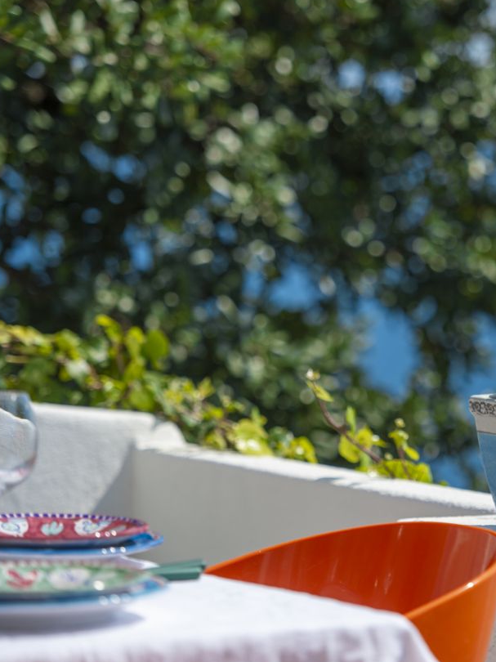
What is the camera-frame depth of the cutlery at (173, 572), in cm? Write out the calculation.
Opposite edges: (150, 572), (205, 564)
Real span parallel to the image plane ≈ 6.6 cm
Span in pixels = sqrt((205 - 150)^2 + (572 - 564)^2) = 56 px
Focal length ≈ 2850 px
Depth = focal length * real span / span in pixels = 2850 * 6.6 / 56 = 335.9 cm
